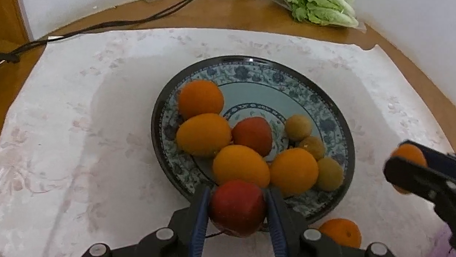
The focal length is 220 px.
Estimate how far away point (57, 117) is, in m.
0.163
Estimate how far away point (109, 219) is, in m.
0.129
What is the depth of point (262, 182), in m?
0.141
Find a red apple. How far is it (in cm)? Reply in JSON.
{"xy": [237, 208], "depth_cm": 10.3}
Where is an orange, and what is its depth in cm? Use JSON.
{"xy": [199, 97], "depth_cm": 16.2}
